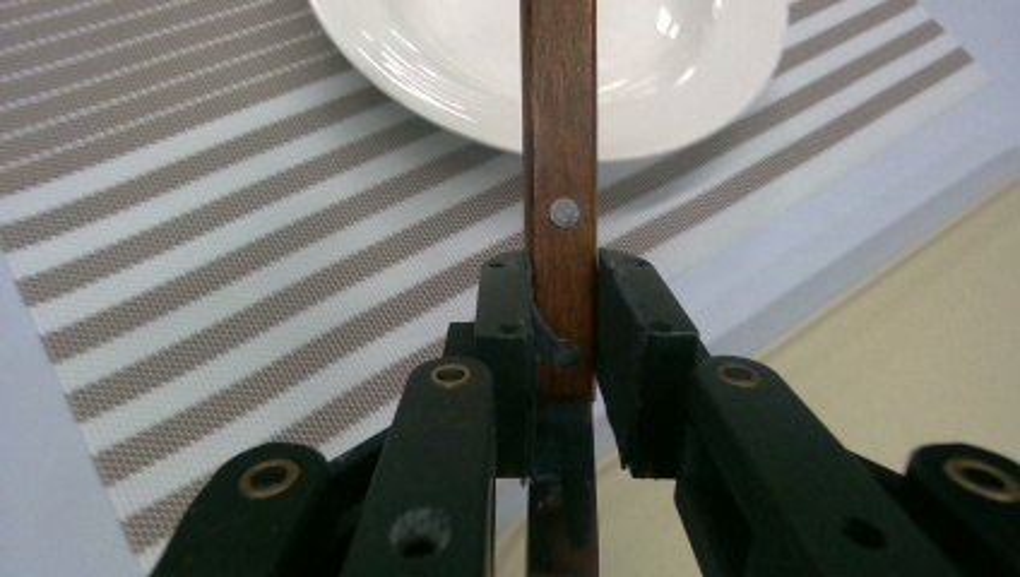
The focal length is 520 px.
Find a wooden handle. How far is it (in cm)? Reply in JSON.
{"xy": [568, 296], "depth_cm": 9.8}
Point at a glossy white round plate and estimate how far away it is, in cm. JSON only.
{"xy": [689, 51], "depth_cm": 23.4}
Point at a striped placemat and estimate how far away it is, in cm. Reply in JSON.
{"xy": [253, 224], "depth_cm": 19.8}
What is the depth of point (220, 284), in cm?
18.9
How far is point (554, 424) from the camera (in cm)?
9.5
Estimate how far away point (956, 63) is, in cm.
29.4
